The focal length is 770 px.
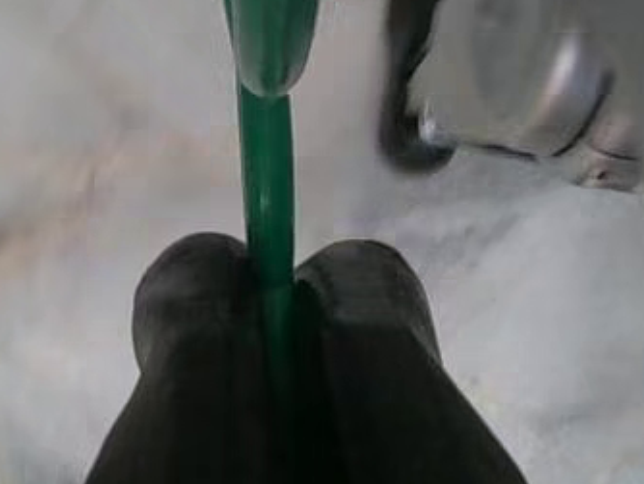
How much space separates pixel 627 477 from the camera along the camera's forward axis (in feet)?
2.114

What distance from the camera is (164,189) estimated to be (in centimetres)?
58.2

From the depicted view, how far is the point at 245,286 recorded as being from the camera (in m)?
0.088

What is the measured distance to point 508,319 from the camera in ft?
2.011

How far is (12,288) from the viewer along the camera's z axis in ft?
1.959

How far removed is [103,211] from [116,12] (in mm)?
149

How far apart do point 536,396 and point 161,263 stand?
57.7cm

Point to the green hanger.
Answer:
(267, 39)

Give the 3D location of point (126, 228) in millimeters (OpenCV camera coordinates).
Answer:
(-151, -10, 589)

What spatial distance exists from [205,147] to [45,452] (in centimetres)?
29.3

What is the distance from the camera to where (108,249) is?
1.943 ft

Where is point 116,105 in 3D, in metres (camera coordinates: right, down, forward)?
(-0.152, -0.103, 0.567)

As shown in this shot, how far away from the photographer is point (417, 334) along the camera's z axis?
0.268 feet

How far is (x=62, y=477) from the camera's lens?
2.075ft

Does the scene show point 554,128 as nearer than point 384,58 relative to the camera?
Yes

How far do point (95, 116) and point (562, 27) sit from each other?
0.406 meters

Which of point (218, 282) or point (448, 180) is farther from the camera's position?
point (448, 180)
